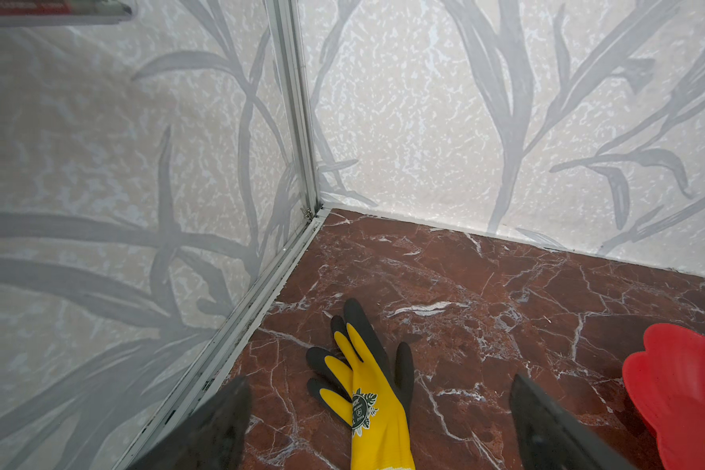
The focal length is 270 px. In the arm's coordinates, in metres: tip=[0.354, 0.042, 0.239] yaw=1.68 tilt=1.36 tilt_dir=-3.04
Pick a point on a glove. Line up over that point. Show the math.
Glove: at (378, 408)
Going straight down, the gripper lands: below the picture
Offset right in the picture ≈ 0.007 m
Offset up in the picture ≈ 0.065 m
Picture right, in the arm's axes = (cos(yaw), sin(yaw)) = (cos(1.68), sin(1.68)) = (-0.109, 0.994)
Picture up, in the arm's axes = (-sin(yaw), cos(yaw)) = (-0.994, -0.109)
Move = offset right × picture right + offset up × picture up = 0.007 × (-0.109, 0.994) + 0.065 × (-0.994, -0.109) = (-0.065, 0.000) m
Goal = tip + move = (0.354, 0.042) + (-0.065, 0.000) = (0.289, 0.042) m
Distance to move = √((-0.065)² + 0.000²) = 0.065 m
Lined up before the move (within 0.02 m)? 0.065 ≥ 0.02, so no
